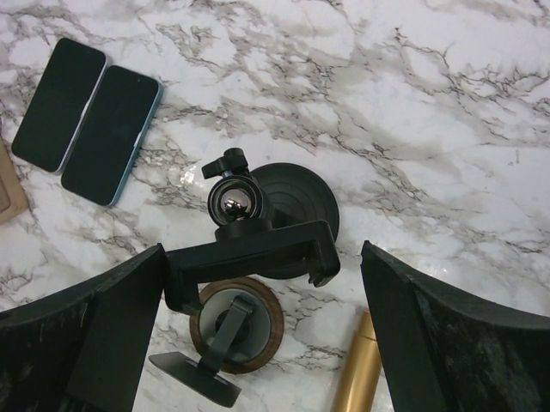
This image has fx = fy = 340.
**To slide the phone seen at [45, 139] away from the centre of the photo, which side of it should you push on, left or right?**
Right.

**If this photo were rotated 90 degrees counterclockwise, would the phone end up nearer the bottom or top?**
Bottom.

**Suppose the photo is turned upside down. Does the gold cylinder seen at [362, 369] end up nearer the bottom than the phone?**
No.

